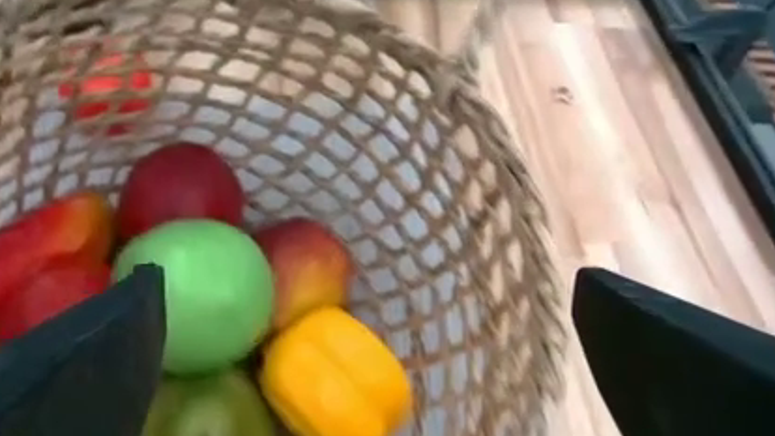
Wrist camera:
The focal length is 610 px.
[request] Looking from the camera, on which side of the green apple at (204,290) would you fail to find the yellow pepper at (332,384), left or right?
[reply] left
[request] Which of the yellow pepper at (332,384) or the green apple at (204,290) would a right-to-left scan of the image pass over first?
[reply] the yellow pepper
[request] If you slide a card upward over the picture from the bottom, which of the yellow pepper at (332,384) or the green apple at (204,290) disappears later?
[reply] the green apple
